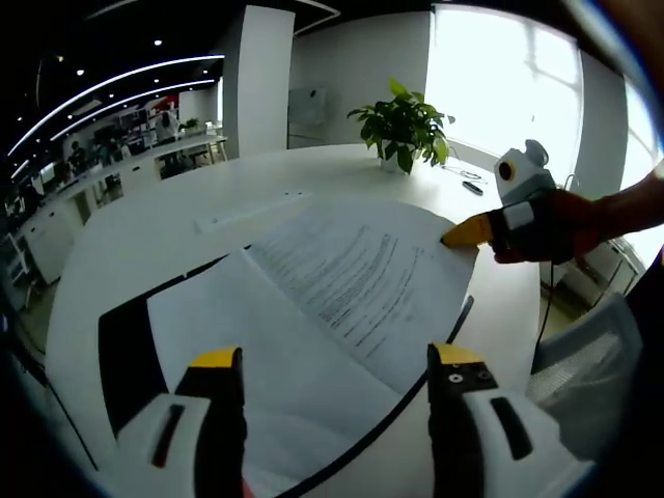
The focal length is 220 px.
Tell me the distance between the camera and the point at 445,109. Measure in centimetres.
~180 cm.
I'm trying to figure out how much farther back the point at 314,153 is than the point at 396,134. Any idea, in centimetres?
~33 cm.
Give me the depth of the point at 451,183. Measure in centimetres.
~80 cm.
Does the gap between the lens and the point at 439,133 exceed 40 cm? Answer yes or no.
Yes.
